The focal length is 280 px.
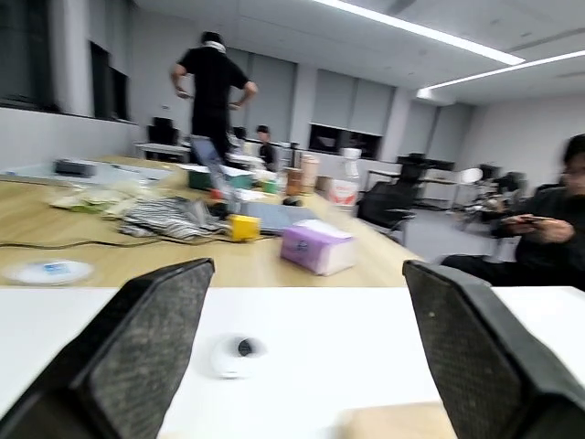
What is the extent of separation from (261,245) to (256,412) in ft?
1.247

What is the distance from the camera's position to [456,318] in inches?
2.57

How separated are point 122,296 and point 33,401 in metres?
0.025

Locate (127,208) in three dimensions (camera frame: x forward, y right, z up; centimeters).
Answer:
(60.0, -37.5, 6.8)

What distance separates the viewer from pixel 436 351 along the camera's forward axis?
7.5 cm

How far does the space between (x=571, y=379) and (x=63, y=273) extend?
0.456 m

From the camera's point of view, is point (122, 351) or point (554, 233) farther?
point (554, 233)

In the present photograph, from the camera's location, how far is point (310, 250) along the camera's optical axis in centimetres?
48.9

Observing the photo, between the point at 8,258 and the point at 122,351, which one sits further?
the point at 8,258

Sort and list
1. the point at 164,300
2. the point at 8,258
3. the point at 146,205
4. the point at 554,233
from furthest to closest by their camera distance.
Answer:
the point at 554,233
the point at 146,205
the point at 8,258
the point at 164,300

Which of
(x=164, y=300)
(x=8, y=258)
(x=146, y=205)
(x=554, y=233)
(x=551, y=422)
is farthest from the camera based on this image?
(x=554, y=233)

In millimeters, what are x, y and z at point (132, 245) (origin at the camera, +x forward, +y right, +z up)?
(464, -281, -9)

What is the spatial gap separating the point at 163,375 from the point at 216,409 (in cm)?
16.8

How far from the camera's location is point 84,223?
1.684ft

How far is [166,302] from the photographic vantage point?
6.9 cm

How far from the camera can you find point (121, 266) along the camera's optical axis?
0.392m

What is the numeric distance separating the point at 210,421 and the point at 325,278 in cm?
30.1

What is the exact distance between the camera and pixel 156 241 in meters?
0.493

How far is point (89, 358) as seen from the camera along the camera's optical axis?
4.9cm

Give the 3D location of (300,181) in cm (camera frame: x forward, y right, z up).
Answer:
(113.9, -0.1, 24.3)

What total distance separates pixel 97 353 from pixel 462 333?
0.075 metres

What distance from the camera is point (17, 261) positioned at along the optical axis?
1.166 feet
